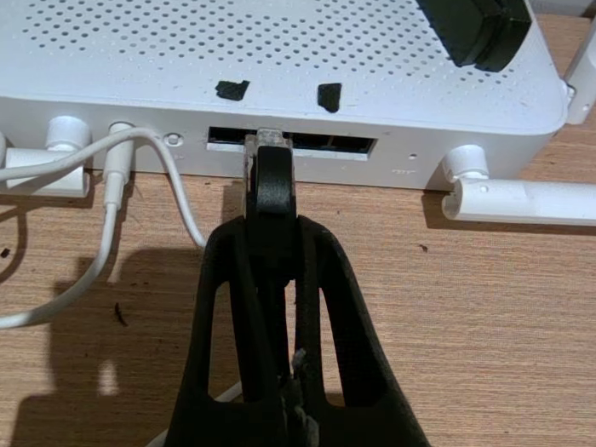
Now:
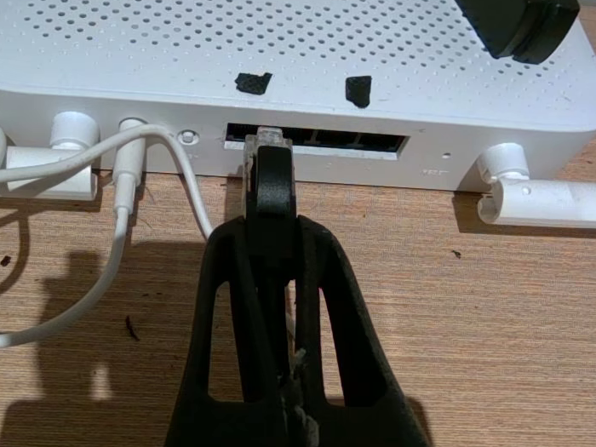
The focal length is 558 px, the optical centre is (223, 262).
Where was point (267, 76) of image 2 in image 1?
[245, 83]
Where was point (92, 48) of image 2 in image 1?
[84, 57]
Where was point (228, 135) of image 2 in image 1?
[210, 138]
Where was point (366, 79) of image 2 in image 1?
[337, 86]
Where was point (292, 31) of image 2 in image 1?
[269, 42]
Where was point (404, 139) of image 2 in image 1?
[372, 141]
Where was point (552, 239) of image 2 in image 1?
[513, 235]
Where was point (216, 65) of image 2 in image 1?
[198, 74]
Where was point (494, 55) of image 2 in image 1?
[457, 64]
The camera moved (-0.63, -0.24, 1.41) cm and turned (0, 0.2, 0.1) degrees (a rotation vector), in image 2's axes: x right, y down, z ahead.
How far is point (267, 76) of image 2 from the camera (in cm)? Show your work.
Match in image 1: (245, 83)
Lens distortion: small
Corrected for the turn = (245, 83) rotated by (0, -0.2, -0.1) degrees = (243, 83)
Disparity in x = 243 − 267 = -24 px
Pixels from centre = 243 − 223 = 20 px
Depth = (focal length × move right − pixels from centre × move ahead) ÷ disparity = (558 × (-0.63) − 20 × 1.41) ÷ (-24) = (-351.54 − 28.2) ÷ (-24) = -379.74 ÷ (-24) = 15.8 cm
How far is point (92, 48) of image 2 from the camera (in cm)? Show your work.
Match in image 1: (84, 57)
Lens distortion: small
Corrected for the turn = (84, 57) rotated by (0, -0.2, -0.1) degrees = (82, 57)
Disparity in x = 82 − 92 = -10 px
Pixels from centre = 82 − 223 = -141 px
Depth = (focal length × move right − pixels from centre × move ahead) ÷ disparity = (558 × (-0.63) − (-141) × 1.41) ÷ (-10) = (-351.54 − (-198.81)) ÷ (-10) = -152.73 ÷ (-10) = 15.3 cm
